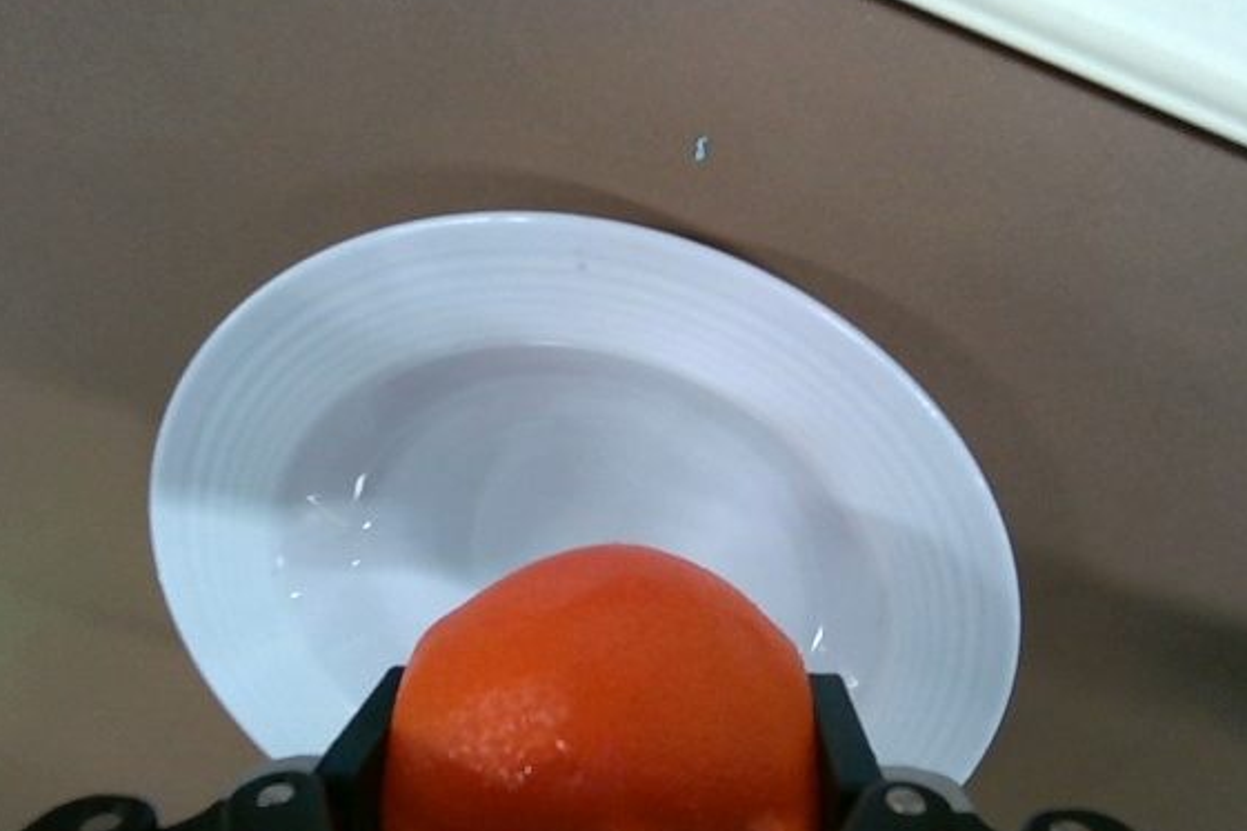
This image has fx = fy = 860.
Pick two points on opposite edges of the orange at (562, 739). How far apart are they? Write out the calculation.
Physical span ≈ 6.4 cm
Endpoints: (390, 739), (814, 739)
Span in pixels = 814 - 390 = 424 px
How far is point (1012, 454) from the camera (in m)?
0.21
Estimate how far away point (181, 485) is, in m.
0.22
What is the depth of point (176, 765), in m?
0.32
